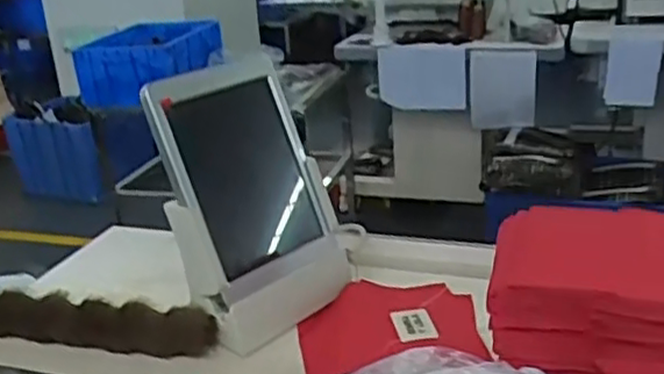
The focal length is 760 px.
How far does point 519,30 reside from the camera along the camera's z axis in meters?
2.475

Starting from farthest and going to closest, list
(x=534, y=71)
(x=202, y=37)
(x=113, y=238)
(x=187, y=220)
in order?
1. (x=534, y=71)
2. (x=202, y=37)
3. (x=113, y=238)
4. (x=187, y=220)

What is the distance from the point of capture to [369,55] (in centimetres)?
229.0

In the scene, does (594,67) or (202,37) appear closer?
(202,37)

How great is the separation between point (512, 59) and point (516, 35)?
0.156 m

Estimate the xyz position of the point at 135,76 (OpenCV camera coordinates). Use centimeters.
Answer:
(-57.5, -32.5, 222.5)

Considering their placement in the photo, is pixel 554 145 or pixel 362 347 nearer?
pixel 362 347

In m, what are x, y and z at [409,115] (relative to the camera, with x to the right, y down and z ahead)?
(0.253, -0.232, 2.458)

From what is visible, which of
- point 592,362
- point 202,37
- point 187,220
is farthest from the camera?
point 202,37

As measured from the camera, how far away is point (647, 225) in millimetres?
646

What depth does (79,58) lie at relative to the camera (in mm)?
2257

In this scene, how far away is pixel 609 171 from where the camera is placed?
2.551 meters

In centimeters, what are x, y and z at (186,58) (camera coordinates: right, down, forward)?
(-42.2, -37.3, 220.6)

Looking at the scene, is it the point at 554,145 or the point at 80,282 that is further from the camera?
the point at 554,145

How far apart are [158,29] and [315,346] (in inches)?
77.26

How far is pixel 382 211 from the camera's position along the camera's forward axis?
9.029 ft

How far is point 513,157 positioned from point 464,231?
54.9 cm

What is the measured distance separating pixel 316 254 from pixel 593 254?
0.827ft

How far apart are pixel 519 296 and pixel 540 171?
188.8cm

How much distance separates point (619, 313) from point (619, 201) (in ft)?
6.836

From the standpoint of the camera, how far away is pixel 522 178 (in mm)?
2325

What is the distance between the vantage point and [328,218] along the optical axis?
2.453 feet

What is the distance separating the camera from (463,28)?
2.332 m
